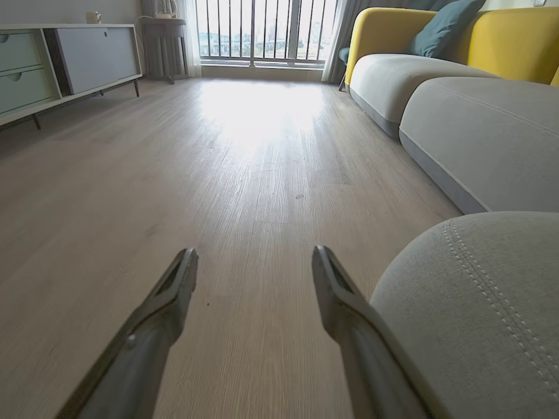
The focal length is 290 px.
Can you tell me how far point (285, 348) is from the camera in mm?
527

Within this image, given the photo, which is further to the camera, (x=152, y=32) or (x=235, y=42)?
(x=235, y=42)

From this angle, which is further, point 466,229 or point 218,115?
point 218,115

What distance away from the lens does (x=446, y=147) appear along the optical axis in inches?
38.98

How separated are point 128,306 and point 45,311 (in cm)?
16.8

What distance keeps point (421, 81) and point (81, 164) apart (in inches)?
60.40

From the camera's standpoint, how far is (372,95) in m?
1.758

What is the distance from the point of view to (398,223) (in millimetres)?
893

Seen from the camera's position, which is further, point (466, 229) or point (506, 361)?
point (466, 229)

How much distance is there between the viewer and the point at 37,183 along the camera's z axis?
3.165 feet

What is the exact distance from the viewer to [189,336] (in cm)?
52.5

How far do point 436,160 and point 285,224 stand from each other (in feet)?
1.945

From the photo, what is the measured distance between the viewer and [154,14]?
8.928 feet

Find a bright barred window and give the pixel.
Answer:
[258,29]

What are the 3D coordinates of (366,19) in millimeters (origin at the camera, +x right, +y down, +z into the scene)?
(663, -1457, 2238)

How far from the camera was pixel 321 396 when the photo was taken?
0.462 meters

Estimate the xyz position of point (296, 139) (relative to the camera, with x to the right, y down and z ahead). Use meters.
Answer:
(0.086, -0.358, 1.496)

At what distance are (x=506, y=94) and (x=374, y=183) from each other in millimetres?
460
